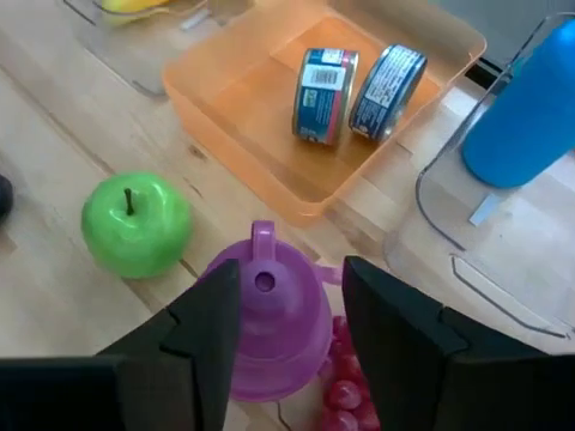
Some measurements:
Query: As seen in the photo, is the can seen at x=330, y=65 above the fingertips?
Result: yes
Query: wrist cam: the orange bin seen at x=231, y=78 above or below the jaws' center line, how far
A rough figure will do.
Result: 44 mm up
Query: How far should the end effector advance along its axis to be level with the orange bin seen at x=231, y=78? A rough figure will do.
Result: 334 mm
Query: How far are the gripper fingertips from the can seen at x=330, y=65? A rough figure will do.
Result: 254 mm
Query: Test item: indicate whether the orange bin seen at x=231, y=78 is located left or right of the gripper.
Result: left
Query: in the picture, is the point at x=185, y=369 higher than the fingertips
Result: no
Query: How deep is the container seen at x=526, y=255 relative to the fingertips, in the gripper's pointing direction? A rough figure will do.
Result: 211 mm
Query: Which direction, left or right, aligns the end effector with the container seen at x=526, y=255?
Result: right
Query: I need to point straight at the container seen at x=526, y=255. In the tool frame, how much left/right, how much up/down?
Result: 222 mm right / 100 mm down
